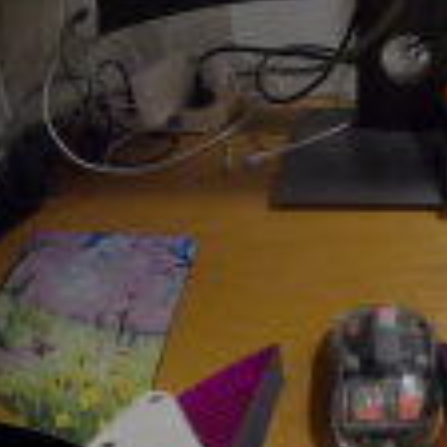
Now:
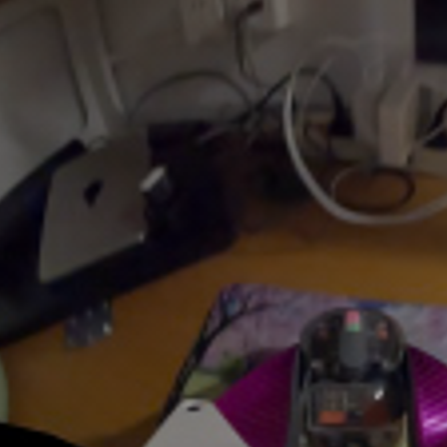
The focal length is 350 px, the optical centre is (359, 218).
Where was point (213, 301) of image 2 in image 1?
[20, 245]
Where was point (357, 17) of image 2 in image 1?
hidden
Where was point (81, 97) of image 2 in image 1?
out of view
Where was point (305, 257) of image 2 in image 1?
[77, 207]
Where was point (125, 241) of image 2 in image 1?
out of view
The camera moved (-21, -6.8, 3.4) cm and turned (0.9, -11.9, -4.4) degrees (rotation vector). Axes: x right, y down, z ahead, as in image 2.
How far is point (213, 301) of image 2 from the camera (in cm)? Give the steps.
In image 1: (20, 245)
Lens distortion: too large to triangulate
Estimated depth ≈ 30.3 cm
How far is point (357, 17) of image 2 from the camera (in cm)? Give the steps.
In image 1: hidden, so can't triangulate
Estimated depth ≈ 43.7 cm
